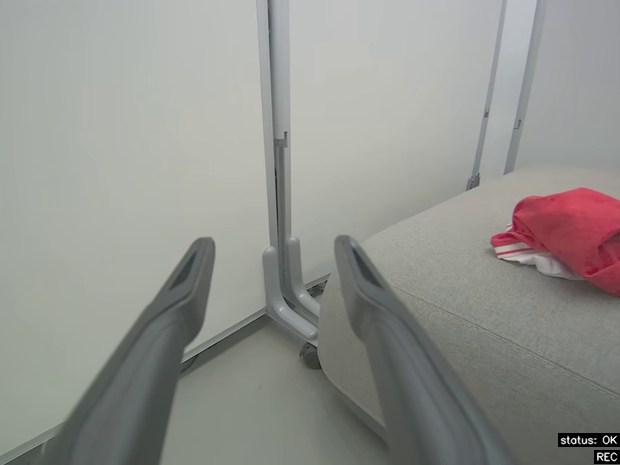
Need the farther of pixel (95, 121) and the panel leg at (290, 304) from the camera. the panel leg at (290, 304)
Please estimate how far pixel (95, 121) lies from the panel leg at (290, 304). roughly 0.622 m
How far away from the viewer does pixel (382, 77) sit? roughly 0.858 m
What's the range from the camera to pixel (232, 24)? roughly 0.532 m
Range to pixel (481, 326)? roughly 0.367 m
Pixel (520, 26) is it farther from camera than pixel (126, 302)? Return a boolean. true
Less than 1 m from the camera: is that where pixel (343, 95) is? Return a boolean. true
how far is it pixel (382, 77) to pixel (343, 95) roughly 0.162 m
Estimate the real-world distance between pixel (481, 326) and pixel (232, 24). roughly 0.596 m
